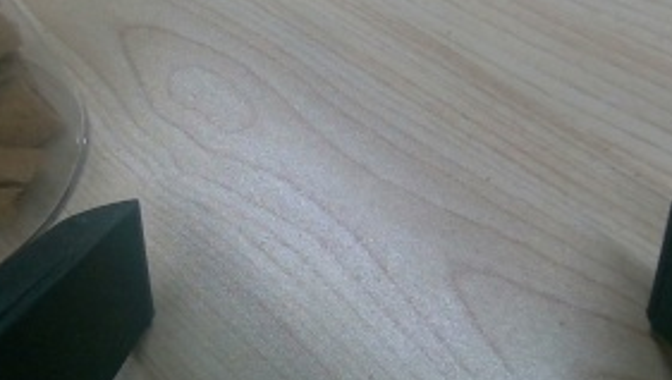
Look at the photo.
Camera distance of the spot at 302,168?

Maybe 9.4 cm.

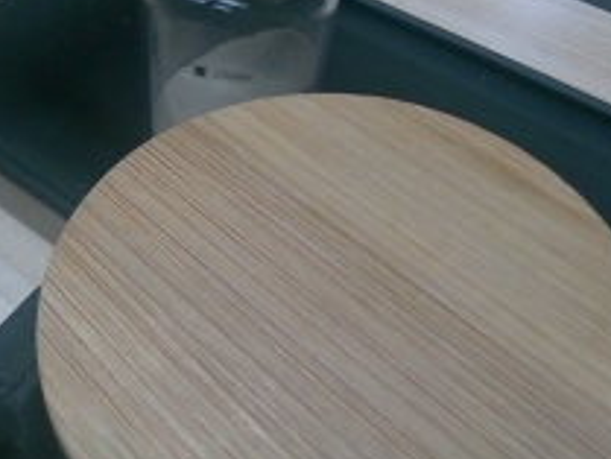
Camera distance of the spot at 279,305?

Maybe 7.1 cm.

